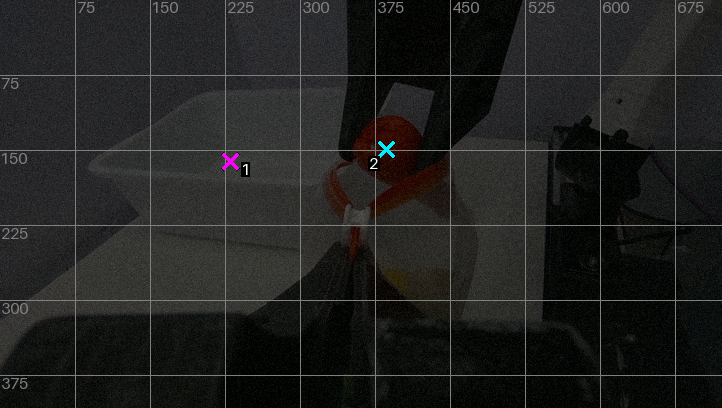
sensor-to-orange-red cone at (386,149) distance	7.5 inches
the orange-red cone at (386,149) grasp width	1.3 inches
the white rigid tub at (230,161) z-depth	31.8 inches
